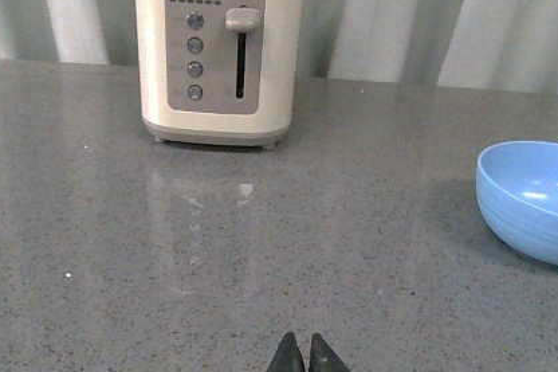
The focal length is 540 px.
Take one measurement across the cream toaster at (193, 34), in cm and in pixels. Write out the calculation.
True size ≈ 14.2 cm
Edge pixels: (137, 31), (297, 40)
Apparent size = √((297 − 137)² + (40 − 31)²) = 160 px
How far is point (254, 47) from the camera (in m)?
0.457
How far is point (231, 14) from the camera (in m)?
0.433
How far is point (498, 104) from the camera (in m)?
0.708
